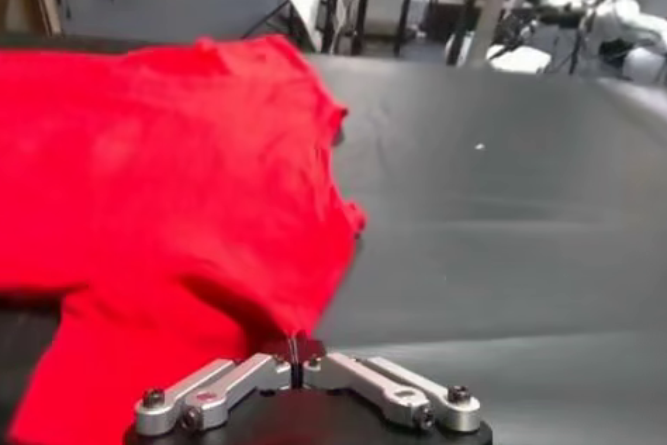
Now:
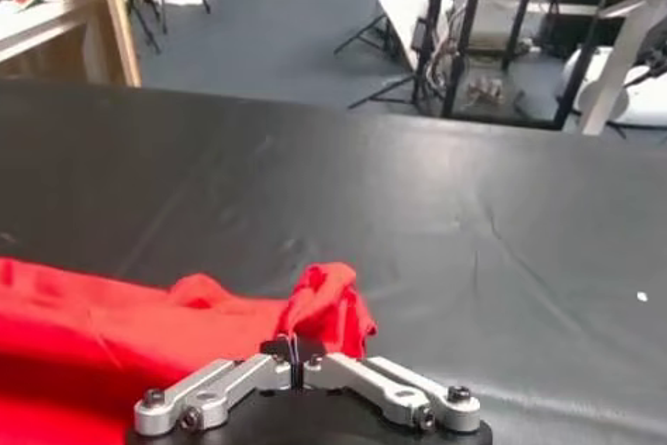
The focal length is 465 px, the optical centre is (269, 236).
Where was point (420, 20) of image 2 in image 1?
[321, 2]
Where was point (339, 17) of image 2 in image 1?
[244, 4]
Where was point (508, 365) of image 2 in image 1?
[400, 182]
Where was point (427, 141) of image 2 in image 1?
[337, 69]
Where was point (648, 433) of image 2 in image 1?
[479, 205]
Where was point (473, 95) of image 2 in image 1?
hidden
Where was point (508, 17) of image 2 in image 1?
[396, 5]
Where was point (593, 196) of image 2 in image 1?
[452, 99]
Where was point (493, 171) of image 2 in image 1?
[386, 86]
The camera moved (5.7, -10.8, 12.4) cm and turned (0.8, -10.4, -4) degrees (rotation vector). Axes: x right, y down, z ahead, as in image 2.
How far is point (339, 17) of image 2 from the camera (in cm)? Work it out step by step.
Same point in image 1: (244, 4)
Lens distortion: small
Corrected for the turn = (244, 4) rotated by (-0.8, 10.4, 4) degrees = (345, 12)
Shift in x = 345 − 339 = 6 px, too small to triangulate
Estimated depth ≈ 383.2 cm
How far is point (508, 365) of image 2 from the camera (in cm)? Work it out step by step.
Same point in image 1: (400, 182)
Lens distortion: small
Corrected for the turn = (400, 182) rotated by (-0.8, 10.4, 4) degrees = (500, 198)
Shift in y = 198 − 365 = -167 px
Pixels from centre = 198 − 236 = -38 px
Depth = (focal length × move down − pixels from centre × move ahead) / shift = (465 × (-10.8) − (-38) × 12.4) / (-167) = (-5022 − (-471.2)) / (-167) = -4550.8 / (-167) = 27.3 cm
